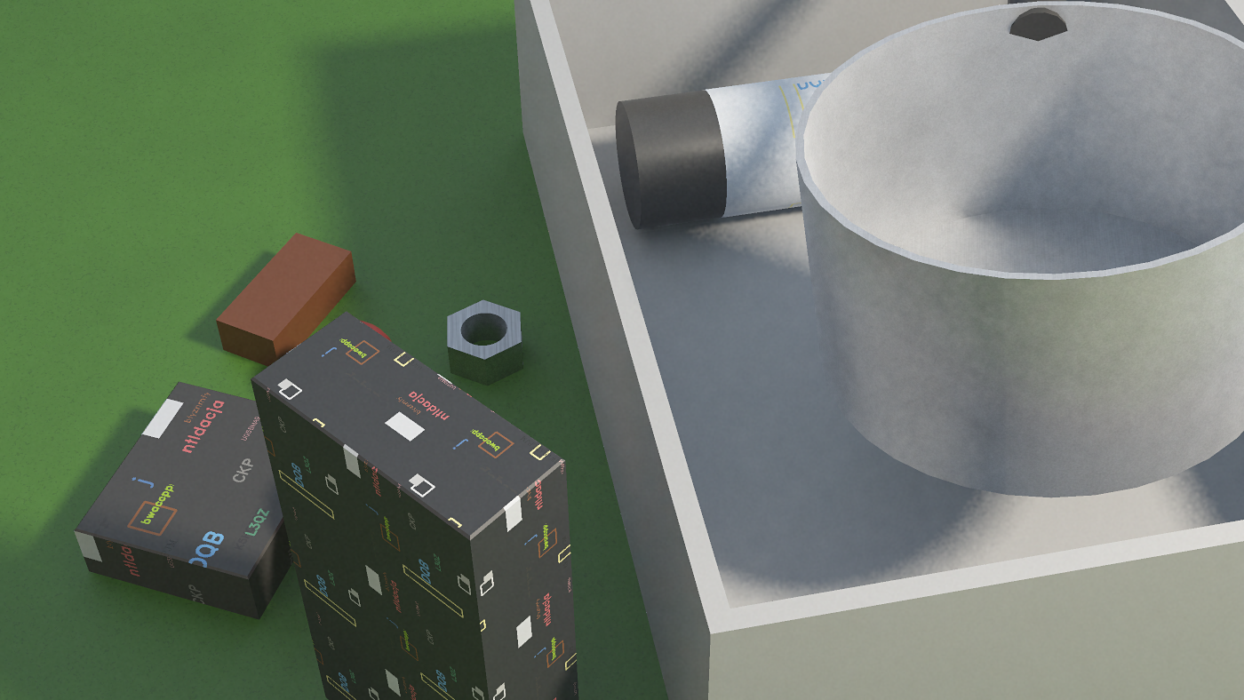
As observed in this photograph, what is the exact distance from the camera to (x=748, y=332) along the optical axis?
0.796 meters

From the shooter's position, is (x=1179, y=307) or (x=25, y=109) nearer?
(x=1179, y=307)

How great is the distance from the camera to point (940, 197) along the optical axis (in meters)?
0.715

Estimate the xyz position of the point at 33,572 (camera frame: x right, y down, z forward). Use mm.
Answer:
(-234, 89, 712)

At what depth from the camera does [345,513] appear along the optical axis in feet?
1.812

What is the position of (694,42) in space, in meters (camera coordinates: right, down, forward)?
(0.035, -0.150, 0.874)

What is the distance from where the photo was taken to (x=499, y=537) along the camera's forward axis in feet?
1.679

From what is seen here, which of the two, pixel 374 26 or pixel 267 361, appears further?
pixel 374 26

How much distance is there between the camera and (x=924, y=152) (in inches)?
27.51

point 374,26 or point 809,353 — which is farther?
point 374,26

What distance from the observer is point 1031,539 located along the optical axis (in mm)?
713

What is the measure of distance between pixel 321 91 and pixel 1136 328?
0.505 meters

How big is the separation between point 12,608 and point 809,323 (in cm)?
35.6

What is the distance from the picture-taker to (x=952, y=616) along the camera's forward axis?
0.561 meters

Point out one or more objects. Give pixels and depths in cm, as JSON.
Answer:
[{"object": "box", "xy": [418, 528], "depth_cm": 52.0}]

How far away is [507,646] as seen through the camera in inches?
21.59

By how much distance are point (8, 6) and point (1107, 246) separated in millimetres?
619

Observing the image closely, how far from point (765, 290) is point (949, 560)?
0.168 m
